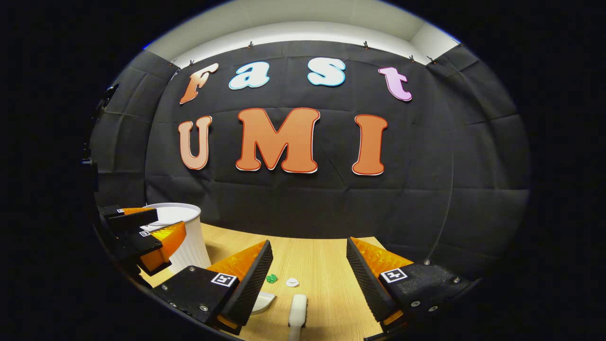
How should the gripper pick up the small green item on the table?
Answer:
Come down from above with the jaws on either side and close gently, since it's small and low to the table.
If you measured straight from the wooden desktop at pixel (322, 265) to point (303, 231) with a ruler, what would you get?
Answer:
0.202m
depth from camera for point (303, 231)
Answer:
0.618m
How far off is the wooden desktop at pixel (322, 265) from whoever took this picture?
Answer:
0.447m
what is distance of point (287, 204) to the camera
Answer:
0.592m
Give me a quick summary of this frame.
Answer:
A fisheye view of a light wood table with a white bin, a few small items and black-and-orange gripper fingers, in front of a black curtain with big letters reading "Fast UMI".
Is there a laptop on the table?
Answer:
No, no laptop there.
